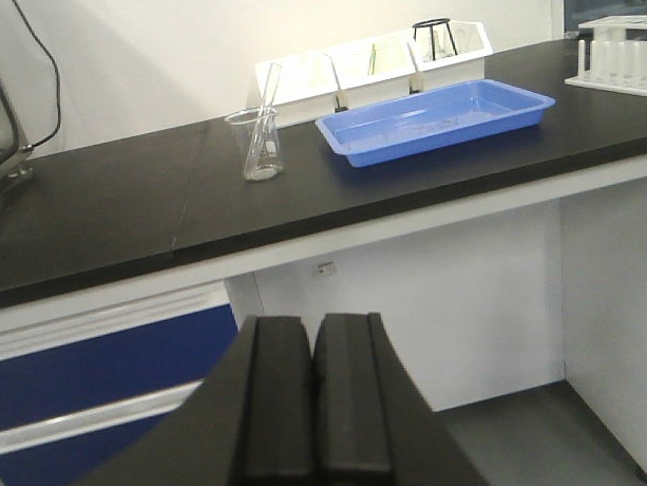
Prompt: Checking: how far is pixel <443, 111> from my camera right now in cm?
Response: approximately 91.2 cm

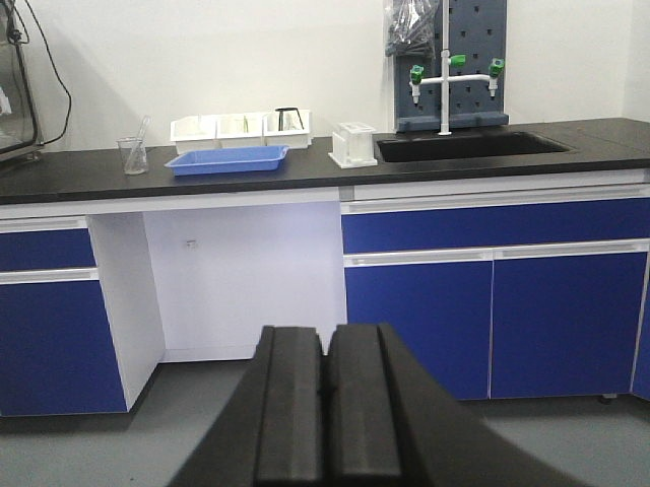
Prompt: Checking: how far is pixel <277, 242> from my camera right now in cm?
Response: approximately 169.4 cm

